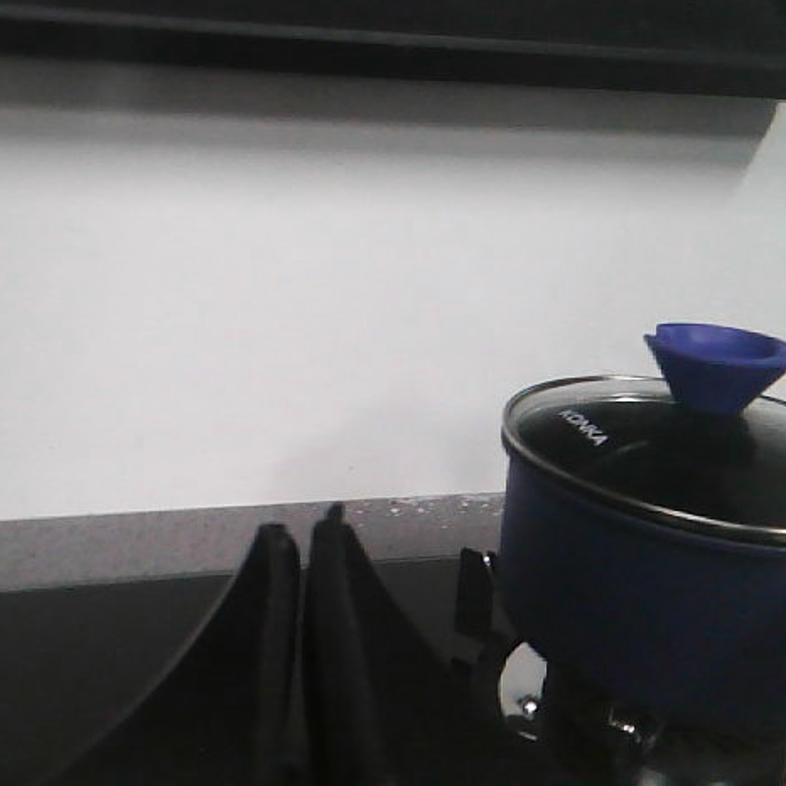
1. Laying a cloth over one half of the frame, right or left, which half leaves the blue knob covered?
right
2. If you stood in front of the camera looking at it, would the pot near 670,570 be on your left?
yes
